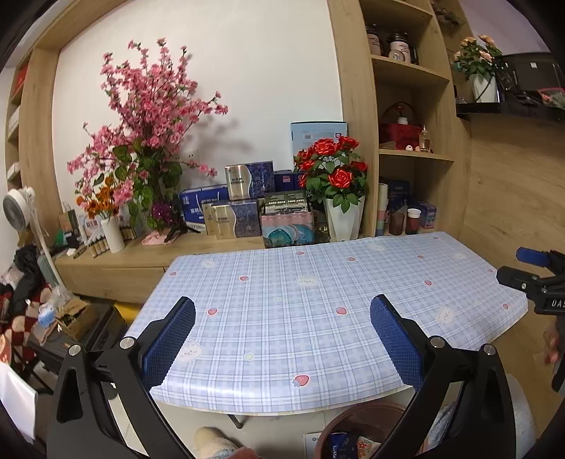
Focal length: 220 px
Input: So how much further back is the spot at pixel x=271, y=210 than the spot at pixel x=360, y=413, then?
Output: ~21.8 inches.
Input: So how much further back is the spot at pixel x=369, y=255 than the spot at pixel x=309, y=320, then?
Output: ~9.4 inches.
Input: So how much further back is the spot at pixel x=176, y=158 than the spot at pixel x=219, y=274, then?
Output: ~14.2 inches.
